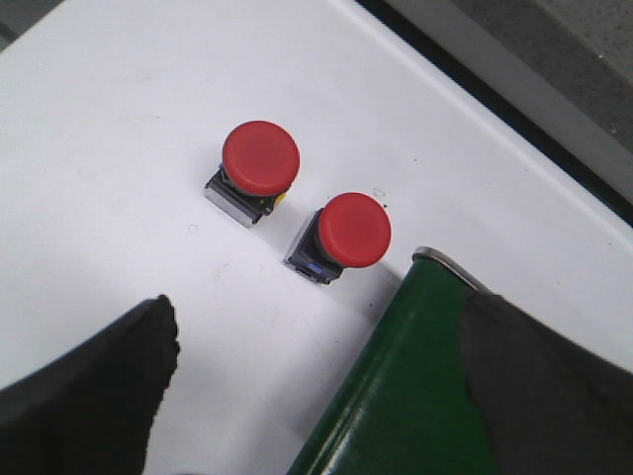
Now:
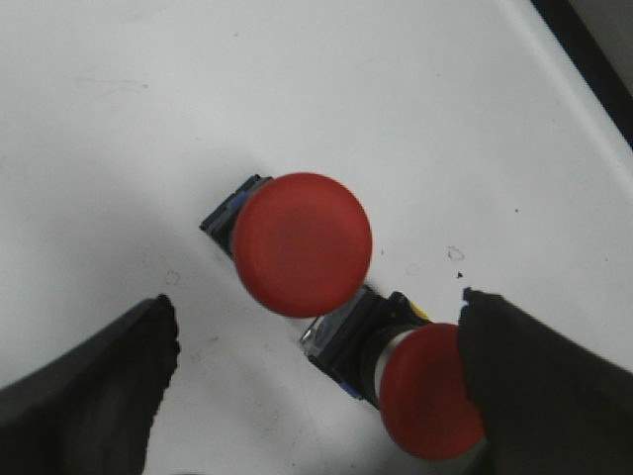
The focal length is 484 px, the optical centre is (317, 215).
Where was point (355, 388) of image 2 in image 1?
[317, 259]
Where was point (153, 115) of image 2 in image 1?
[165, 133]
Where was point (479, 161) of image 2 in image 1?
[381, 132]
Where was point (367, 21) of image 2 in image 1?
[287, 60]
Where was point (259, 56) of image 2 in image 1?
[224, 90]
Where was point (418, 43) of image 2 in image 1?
[324, 67]
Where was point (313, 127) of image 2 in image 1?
hidden
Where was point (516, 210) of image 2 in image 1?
[415, 159]
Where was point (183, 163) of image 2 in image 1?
[188, 158]
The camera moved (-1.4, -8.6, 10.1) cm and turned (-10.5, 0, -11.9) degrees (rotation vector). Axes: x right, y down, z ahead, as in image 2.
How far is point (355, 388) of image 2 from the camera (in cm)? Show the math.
In image 1: (317, 259)
Lens distortion: small
With the camera's turn undone = (317, 259) rotated by (10.5, 0, 11.9) degrees = (317, 170)
Parallax in y = 170 − 388 = -218 px
Pixels from centre = 170 − 215 = -45 px
Depth = (focal length × move down − pixels from centre × move ahead) / parallax = (484 × (-8.6) − (-45) × 10.1) / (-218) = (-4162.4 − (-454.5)) / (-218) = -3707.9 / (-218) = 17.0 cm
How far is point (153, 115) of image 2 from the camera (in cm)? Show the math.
In image 1: (165, 133)
Lens distortion: small
With the camera's turn undone = (165, 133) rotated by (10.5, 0, 11.9) degrees = (187, 6)
Parallax in y = 6 − 115 = -109 px
Pixels from centre = 6 − 215 = -209 px
Depth = (focal length × move down − pixels from centre × move ahead) / parallax = (484 × (-8.6) − (-209) × 10.1) / (-109) = (-4162.4 − (-2110.9)) / (-109) = -2051.5 / (-109) = 18.8 cm
